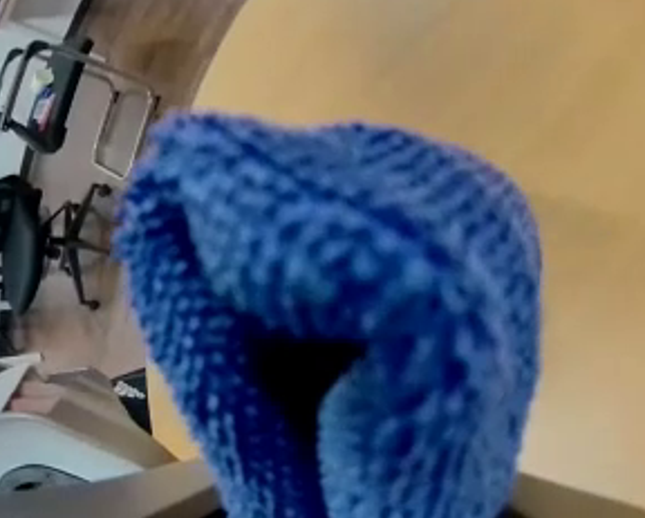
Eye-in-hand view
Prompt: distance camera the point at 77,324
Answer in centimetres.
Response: About 175.5 centimetres from the camera.

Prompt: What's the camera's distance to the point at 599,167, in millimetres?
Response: Depth: 111 millimetres.

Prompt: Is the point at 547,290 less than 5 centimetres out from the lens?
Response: no

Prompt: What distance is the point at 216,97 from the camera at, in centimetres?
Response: That's 21.7 centimetres.

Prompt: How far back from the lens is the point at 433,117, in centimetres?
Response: Around 14.7 centimetres.

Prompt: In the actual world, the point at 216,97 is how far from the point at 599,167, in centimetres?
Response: About 22.6 centimetres, straight-line.

